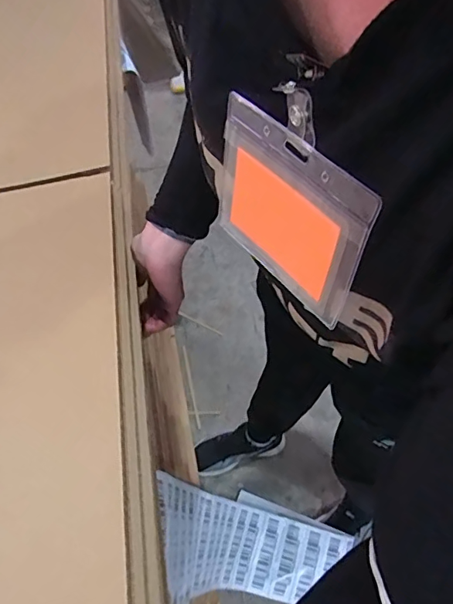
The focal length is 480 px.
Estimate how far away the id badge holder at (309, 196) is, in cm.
24.6
